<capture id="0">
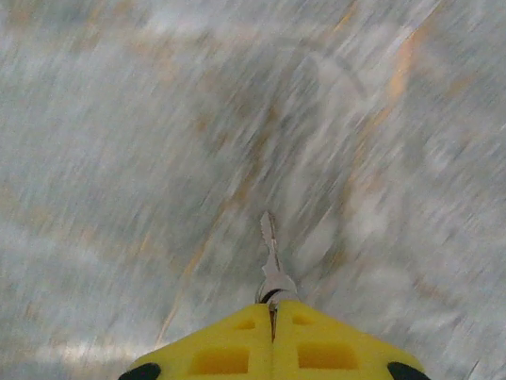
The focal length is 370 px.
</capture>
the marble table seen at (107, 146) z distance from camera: 9.5 centimetres
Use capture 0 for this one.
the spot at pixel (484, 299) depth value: 10.5 centimetres
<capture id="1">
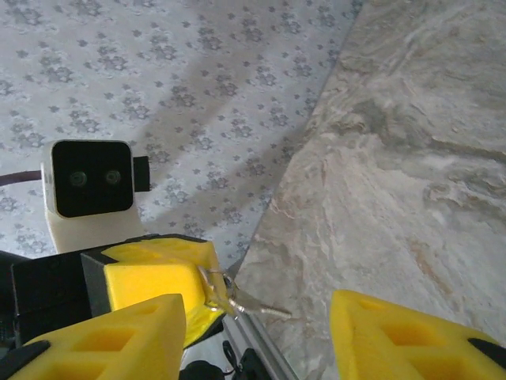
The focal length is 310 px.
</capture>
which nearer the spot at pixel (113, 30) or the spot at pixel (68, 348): The spot at pixel (68, 348)
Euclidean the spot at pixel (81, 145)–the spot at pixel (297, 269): 37.9 centimetres
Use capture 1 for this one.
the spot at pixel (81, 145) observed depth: 15.4 centimetres
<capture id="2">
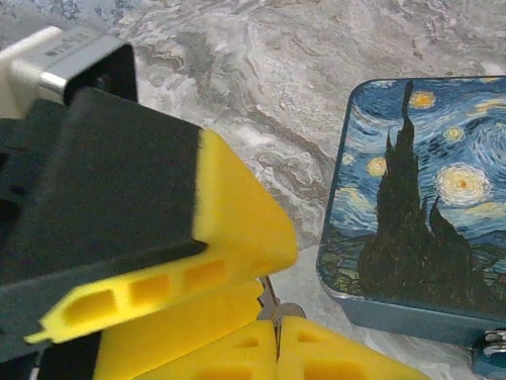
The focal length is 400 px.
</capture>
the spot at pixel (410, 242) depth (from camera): 17.3 centimetres
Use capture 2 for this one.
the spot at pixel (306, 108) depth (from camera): 33.2 centimetres
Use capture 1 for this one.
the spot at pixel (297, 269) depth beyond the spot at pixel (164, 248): 35.0 centimetres
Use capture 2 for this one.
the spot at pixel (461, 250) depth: 16.3 centimetres
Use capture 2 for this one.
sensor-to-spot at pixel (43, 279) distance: 6.9 centimetres
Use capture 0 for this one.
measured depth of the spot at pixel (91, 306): 10.6 centimetres
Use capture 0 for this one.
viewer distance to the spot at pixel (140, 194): 9.9 centimetres
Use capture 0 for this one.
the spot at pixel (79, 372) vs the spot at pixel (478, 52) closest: The spot at pixel (478, 52)
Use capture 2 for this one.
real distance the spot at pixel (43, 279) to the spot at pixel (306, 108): 28.9 centimetres
